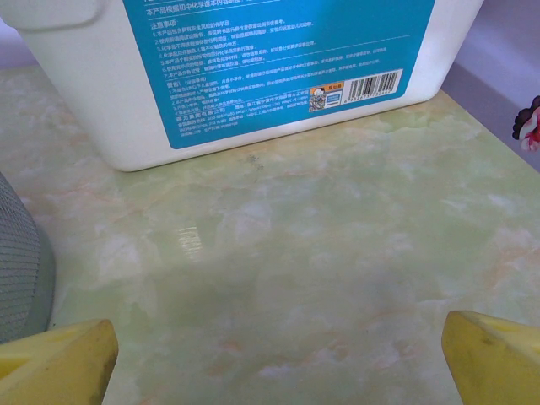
the surface at <197, 59> observed depth = 7.2 inches.
Euclidean distance the surface at <363, 312> to the surface at <197, 59> = 6.3 inches.
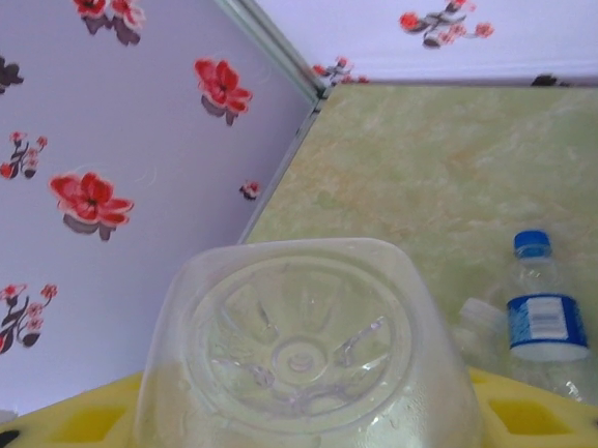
the surface at <386, 137> observed depth = 23.3 inches.
Euclidean distance the surface at <378, 384> to the surface at <96, 396> = 2.0 inches.
